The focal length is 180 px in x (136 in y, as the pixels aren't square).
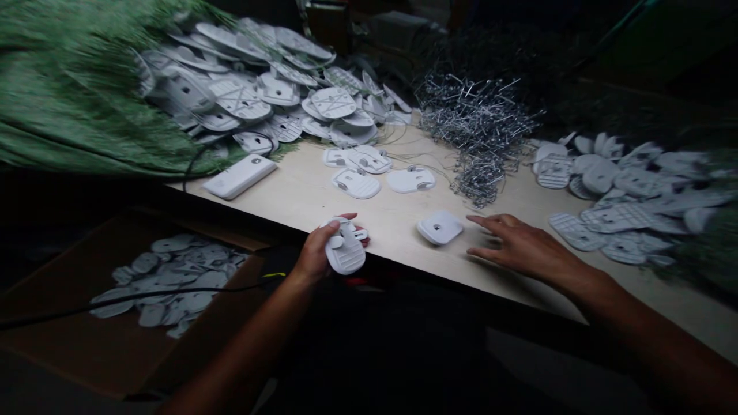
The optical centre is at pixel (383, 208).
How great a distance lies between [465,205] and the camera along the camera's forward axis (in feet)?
1.458

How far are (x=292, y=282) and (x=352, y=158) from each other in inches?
15.00

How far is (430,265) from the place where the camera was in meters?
0.370

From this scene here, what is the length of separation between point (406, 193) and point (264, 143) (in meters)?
0.396

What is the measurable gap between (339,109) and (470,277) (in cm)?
56.5

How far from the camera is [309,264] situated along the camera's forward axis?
0.857 feet

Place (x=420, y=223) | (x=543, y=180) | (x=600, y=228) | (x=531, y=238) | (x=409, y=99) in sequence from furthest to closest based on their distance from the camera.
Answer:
(x=409, y=99) → (x=543, y=180) → (x=600, y=228) → (x=420, y=223) → (x=531, y=238)

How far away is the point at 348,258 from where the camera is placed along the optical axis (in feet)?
0.974

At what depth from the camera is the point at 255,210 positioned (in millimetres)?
404

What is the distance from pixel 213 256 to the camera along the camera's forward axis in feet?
2.881

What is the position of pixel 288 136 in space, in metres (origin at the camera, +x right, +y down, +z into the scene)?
(-0.250, -0.252, 0.481)

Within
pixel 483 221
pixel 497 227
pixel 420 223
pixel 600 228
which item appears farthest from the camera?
pixel 600 228

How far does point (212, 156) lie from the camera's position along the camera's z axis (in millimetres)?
416

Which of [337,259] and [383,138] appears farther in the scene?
[383,138]

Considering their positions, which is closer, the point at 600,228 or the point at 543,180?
the point at 600,228

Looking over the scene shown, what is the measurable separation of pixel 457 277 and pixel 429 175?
31.7cm

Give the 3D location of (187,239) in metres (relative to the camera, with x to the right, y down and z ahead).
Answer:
(-0.976, 0.203, 0.909)

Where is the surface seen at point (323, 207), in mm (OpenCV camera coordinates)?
(-136, -2, 415)

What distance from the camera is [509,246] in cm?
27.1

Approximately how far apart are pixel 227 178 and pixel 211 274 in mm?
801

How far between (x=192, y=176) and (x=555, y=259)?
68.3 cm

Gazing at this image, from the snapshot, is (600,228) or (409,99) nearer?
(600,228)

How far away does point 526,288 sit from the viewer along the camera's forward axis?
14.26 inches
